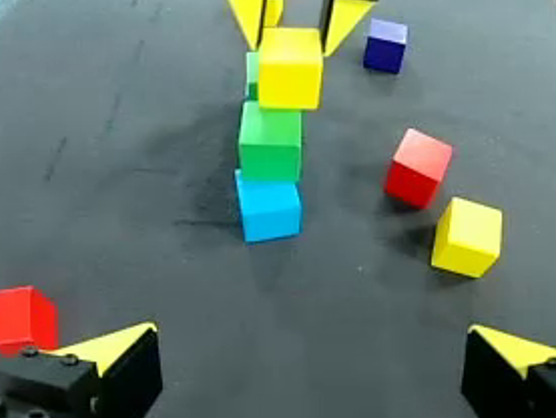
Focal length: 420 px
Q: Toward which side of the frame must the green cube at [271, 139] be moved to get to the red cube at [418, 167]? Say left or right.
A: Right
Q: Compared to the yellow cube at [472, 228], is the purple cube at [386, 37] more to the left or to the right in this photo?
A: Left
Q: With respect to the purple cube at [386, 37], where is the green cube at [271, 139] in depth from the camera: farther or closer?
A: Closer
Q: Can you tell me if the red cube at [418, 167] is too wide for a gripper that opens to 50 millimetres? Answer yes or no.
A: No
